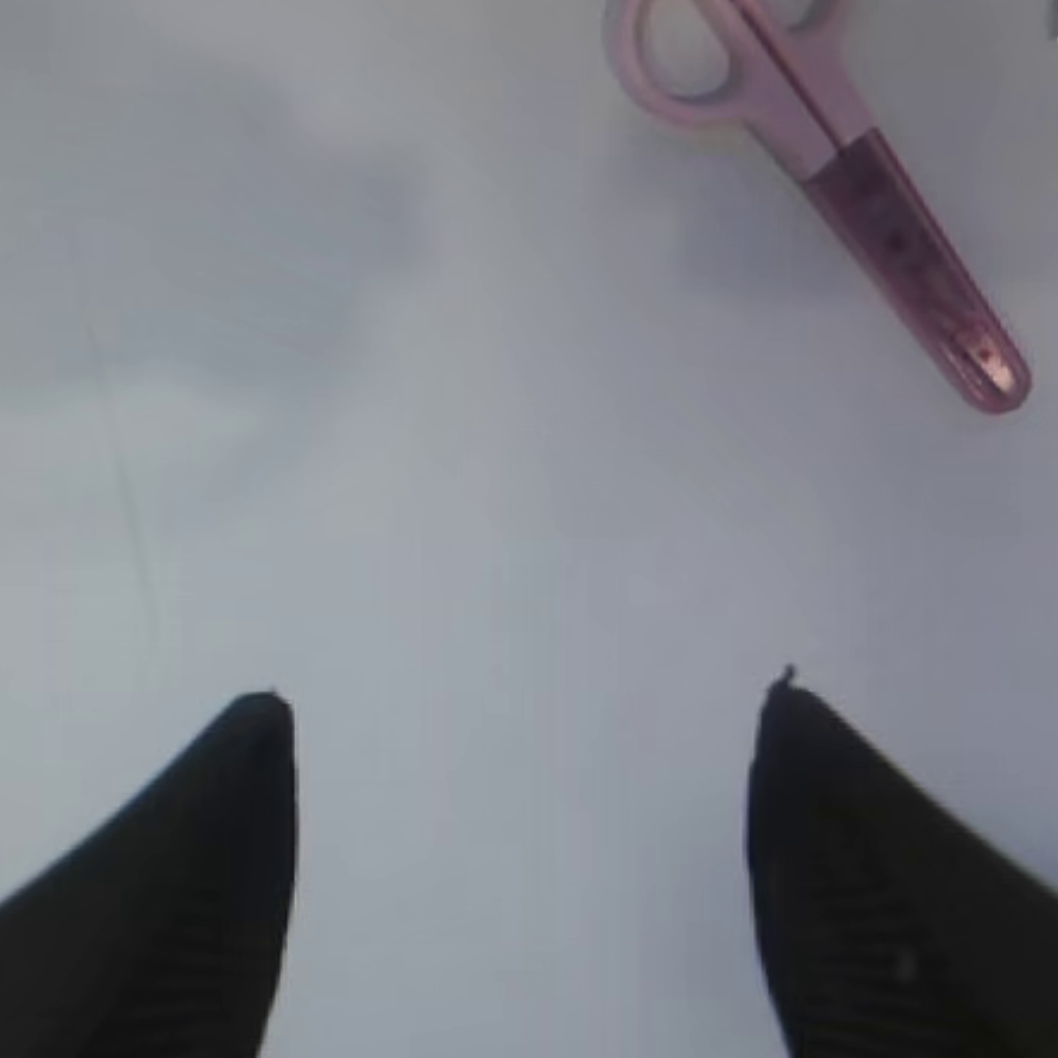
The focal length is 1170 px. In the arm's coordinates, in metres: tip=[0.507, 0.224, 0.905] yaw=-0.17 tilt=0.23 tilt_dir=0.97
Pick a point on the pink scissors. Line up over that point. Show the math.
Pink scissors: pixel (827, 142)
Spot straight below the gripper: (454, 508)
Gap right in the picture ≈ 0.076 m
Gap up in the picture ≈ 0.078 m
Picture right, in the arm's axes = (cos(yaw), sin(yaw)) = (cos(-0.17), sin(-0.17)) = (0.986, -0.169)
Picture up, in the arm's axes = (-sin(yaw), cos(yaw)) = (0.169, 0.986)
Move = gap right × picture right + gap up × picture up = 0.076 × (0.986, -0.169) + 0.078 × (0.169, 0.986) = (0.088, 0.064) m
New position = tip + move = (0.507, 0.224) + (0.088, 0.064) = (0.595, 0.288) m
Length of the move = √(0.088² + 0.064²) = 0.109 m
Lined up to begin with (within 0.02 m)? 0.109 ≥ 0.02, so no
